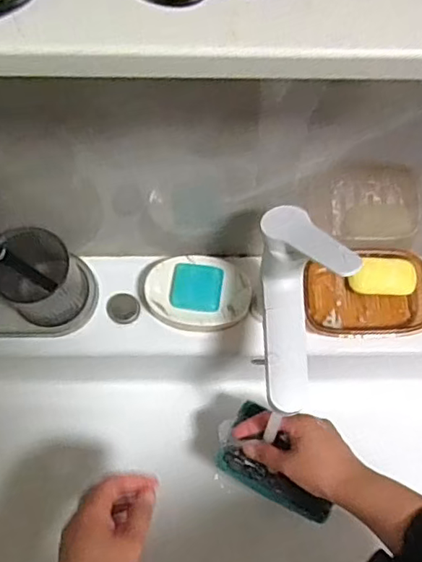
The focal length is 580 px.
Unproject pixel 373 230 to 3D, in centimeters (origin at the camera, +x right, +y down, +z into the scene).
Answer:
(18.6, -5.5, 66.1)

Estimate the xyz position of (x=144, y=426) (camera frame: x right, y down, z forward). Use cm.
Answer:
(-8.8, 19.4, 74.5)

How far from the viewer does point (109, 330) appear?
666 mm

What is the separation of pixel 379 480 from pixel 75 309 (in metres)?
0.370

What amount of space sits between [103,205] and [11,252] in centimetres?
15.6

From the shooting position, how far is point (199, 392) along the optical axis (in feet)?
2.429

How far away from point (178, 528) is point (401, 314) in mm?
384

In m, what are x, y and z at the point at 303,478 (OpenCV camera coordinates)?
(0.088, 0.191, 0.530)

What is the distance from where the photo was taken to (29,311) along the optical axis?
652 mm

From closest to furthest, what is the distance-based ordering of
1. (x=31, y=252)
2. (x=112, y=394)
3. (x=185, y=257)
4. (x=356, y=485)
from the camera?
1. (x=356, y=485)
2. (x=31, y=252)
3. (x=185, y=257)
4. (x=112, y=394)

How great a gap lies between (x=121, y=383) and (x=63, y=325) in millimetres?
125

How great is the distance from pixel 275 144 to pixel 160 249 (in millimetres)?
173

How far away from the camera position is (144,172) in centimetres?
73.8

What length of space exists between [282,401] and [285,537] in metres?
0.295

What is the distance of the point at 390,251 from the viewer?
25.88 inches

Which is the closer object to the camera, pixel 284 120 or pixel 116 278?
pixel 284 120

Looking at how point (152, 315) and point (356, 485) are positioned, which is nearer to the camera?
point (356, 485)

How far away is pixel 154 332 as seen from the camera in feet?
2.160

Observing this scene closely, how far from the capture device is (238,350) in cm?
64.8

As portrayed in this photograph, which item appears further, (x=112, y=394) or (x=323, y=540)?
(x=112, y=394)

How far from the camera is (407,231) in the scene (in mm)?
658

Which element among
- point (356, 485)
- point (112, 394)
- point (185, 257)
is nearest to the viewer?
point (356, 485)

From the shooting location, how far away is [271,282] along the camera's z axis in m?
0.552
